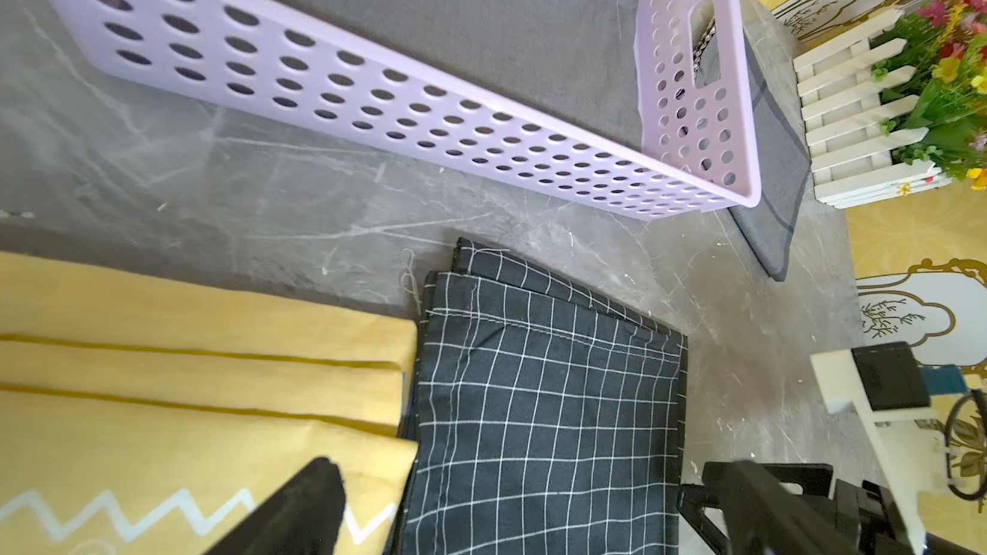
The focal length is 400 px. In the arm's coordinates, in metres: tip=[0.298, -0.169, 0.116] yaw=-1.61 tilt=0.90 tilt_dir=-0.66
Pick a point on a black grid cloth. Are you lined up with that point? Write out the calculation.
Black grid cloth: at (541, 536)
Where the gripper would land if lowered straight down: (395, 425)
Error right in the image ≈ 0.088 m
Error up in the image ≈ -0.063 m
Image right, in the arm's axes = (cos(yaw), sin(yaw)) = (cos(-1.61), sin(-1.61)) = (-0.039, -0.999)
Image up, in the arm's axes = (-sin(yaw), cos(yaw)) = (0.999, -0.039)
Move = error right × image right + error up × image up = 0.088 × (-0.039, -0.999) + (-0.063) × (0.999, -0.039) = (-0.066, -0.085) m
Target = tip + move = (0.298, -0.169) + (-0.066, -0.085) = (0.232, -0.254) m
Length of the move = √((-0.066)² + (-0.085)²) = 0.108 m
Lined up (within 0.02 m)? 0.108 ≥ 0.02, so no
